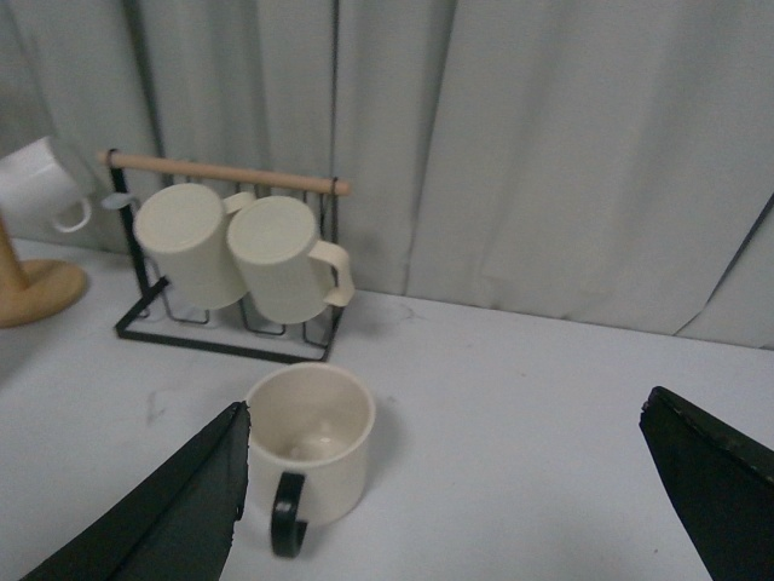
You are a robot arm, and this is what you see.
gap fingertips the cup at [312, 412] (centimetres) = 33.0
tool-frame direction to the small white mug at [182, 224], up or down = down
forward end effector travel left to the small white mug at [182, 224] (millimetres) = 298
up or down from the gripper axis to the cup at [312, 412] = down
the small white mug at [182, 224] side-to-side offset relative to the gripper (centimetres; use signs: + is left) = +17.9
